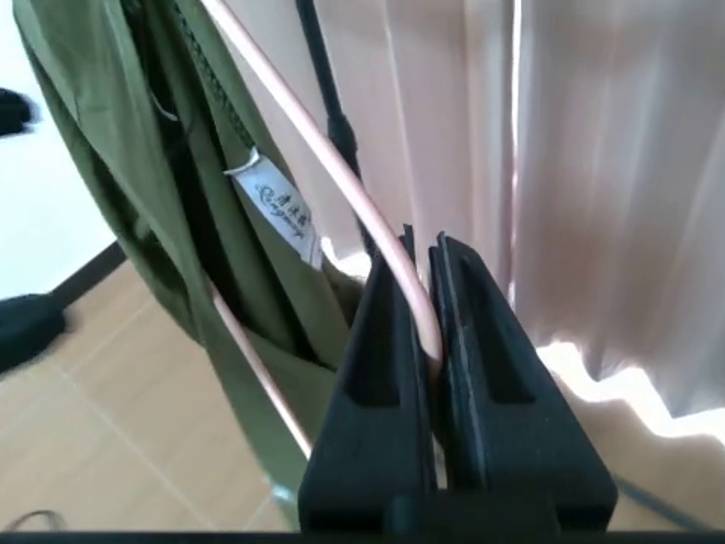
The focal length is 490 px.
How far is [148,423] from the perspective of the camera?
131.7 cm

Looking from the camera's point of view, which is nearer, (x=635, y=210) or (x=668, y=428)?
(x=635, y=210)

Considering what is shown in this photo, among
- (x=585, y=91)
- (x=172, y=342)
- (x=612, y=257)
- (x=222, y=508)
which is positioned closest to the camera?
(x=585, y=91)

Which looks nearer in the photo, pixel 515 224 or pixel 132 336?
pixel 515 224

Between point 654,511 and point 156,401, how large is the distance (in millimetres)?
1208

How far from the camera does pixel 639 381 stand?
1.055 m

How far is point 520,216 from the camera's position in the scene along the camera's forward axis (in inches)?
34.59

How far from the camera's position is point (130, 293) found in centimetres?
162.5

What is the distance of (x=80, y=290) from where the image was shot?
5.555ft

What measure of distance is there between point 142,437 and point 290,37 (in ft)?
3.434

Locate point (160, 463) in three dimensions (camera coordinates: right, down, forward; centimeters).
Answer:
(-50.1, 47.6, 124.5)

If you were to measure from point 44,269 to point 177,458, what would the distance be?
33.17 inches

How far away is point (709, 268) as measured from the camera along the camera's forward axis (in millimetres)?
762

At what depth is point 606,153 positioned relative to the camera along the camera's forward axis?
70.9 centimetres

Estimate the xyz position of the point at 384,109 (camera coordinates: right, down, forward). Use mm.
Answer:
(40, -290, 878)

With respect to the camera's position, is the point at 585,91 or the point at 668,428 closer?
the point at 585,91

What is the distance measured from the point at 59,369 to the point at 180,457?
554 millimetres

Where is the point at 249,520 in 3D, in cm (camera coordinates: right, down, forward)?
(-25.0, 55.6, 110.8)

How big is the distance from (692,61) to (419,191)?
1.653 ft

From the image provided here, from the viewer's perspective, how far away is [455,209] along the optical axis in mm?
955

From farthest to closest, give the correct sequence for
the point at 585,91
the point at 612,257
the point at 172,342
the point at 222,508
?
the point at 172,342 > the point at 222,508 > the point at 612,257 > the point at 585,91

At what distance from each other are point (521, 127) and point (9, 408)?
1582 millimetres

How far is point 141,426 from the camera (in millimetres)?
1318
